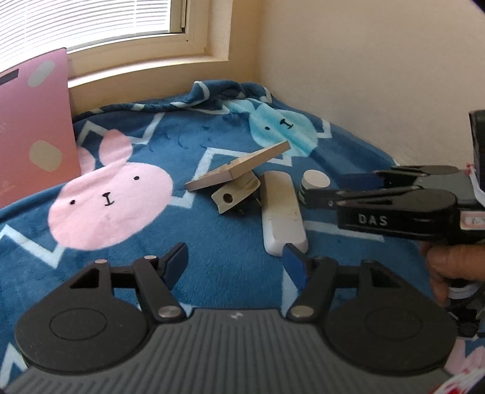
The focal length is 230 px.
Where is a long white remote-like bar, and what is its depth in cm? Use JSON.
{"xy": [283, 227], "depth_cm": 20.1}
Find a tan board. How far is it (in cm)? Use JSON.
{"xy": [239, 166], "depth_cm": 18.5}
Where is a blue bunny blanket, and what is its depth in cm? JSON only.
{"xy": [128, 207], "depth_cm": 21.8}
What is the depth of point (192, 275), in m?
0.170
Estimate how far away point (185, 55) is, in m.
0.437
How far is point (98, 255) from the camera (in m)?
0.169
